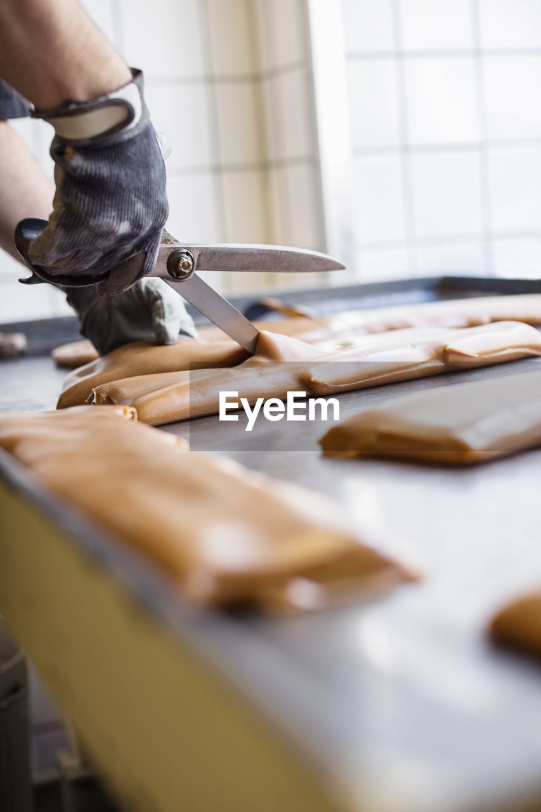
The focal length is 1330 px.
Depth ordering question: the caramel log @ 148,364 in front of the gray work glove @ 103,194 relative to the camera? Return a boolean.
false

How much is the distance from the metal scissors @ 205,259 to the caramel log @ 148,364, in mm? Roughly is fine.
About 117 millimeters, straight-line.

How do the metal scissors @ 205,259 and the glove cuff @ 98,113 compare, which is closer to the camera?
It's the glove cuff.

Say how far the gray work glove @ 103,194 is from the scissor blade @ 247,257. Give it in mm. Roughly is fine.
Somewhere around 209 millimeters.

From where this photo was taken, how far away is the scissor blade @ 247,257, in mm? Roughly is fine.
1177 millimeters, roughly.

